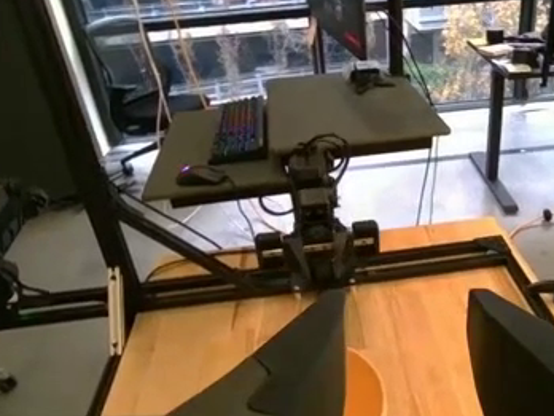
Distance, the surface at [532, 153] to the surface at [464, 98] in centimetres? about 99 cm
Compared with the surface at [195, 5], is the surface at [464, 98] closer to the camera? no
Is the surface at [510, 21] in excess of 200 cm from the lens? yes
If I'm looking through this camera, how far away is the surface at [323, 96] in centimetres? about 164 cm
From the surface at [195, 5], how far is the surface at [510, 21] in centimetres? about 238 cm
How far into the scene is the surface at [252, 134], counting from the camera in centimetres? about 155 cm
Depth of the surface at [532, 153] from the viewer in centimetres? about 327 cm
Please give distance of the surface at [163, 327] from the surface at [252, 134]. [centimetres] about 71 cm
